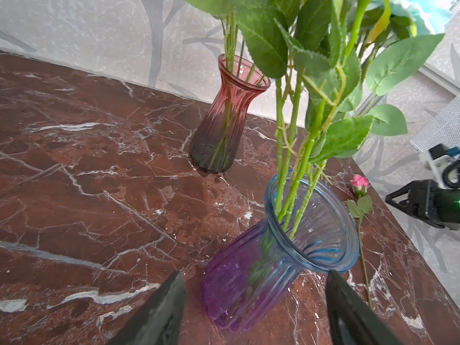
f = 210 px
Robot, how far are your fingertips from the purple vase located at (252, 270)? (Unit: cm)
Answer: 15.4
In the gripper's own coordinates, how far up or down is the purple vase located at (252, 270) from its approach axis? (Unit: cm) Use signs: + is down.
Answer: 11.8
